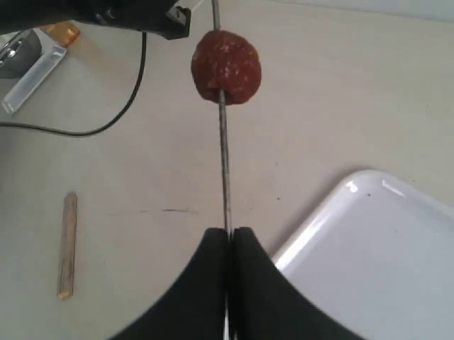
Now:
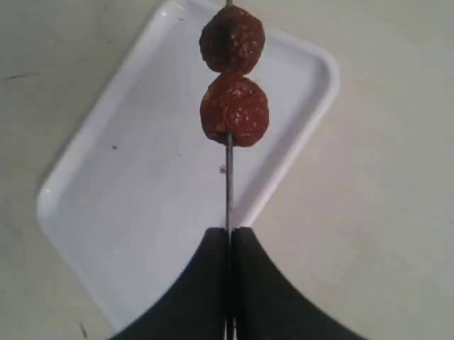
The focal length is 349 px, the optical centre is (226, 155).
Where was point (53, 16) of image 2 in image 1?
[214, 156]
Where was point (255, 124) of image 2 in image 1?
moved
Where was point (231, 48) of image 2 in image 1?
moved
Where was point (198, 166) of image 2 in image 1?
out of view
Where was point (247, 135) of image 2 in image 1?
moved
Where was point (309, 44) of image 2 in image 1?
out of view
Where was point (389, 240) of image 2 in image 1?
out of view
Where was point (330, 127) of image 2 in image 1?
out of view
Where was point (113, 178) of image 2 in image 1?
out of view
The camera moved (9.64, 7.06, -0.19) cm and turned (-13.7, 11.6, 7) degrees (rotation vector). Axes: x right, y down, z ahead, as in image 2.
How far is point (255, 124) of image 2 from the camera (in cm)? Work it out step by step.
Match in image 1: it moved, so can't triangulate
Estimated depth ≈ 11.3 cm
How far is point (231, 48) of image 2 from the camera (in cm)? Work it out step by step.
Match in image 1: it moved, so can't triangulate
Estimated depth ≈ 11.6 cm
